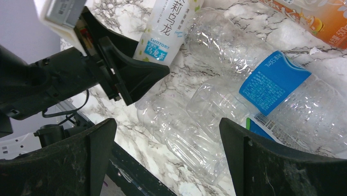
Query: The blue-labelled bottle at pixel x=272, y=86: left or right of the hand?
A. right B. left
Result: A
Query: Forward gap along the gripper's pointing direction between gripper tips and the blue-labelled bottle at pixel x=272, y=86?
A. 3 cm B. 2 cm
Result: A
